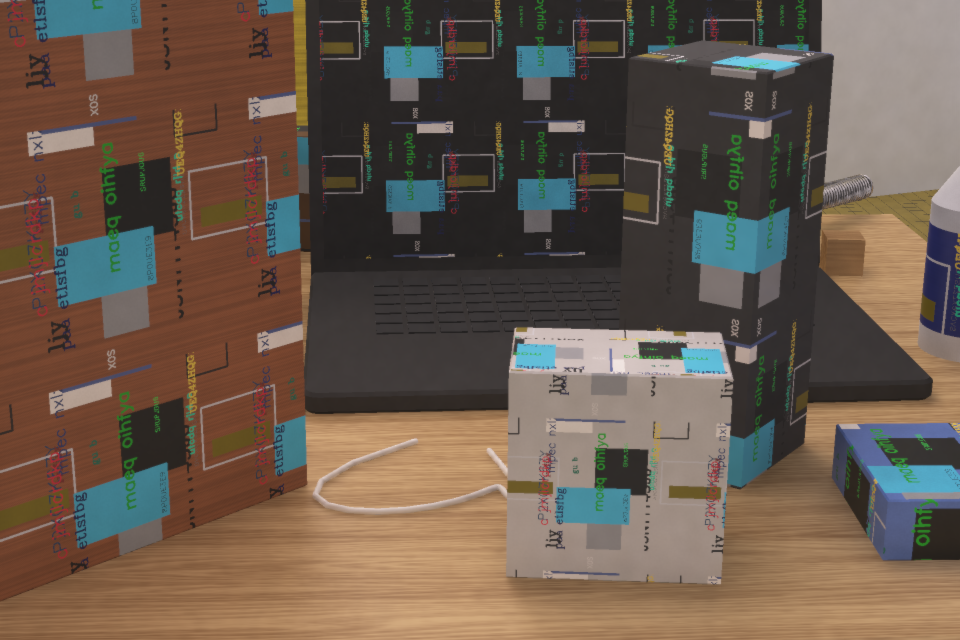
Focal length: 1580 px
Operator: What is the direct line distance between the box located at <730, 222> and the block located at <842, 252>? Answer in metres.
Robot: ~0.395 m.
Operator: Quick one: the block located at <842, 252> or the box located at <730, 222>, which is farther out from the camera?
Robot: The block.
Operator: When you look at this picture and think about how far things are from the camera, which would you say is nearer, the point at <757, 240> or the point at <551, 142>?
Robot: The point at <757, 240>.
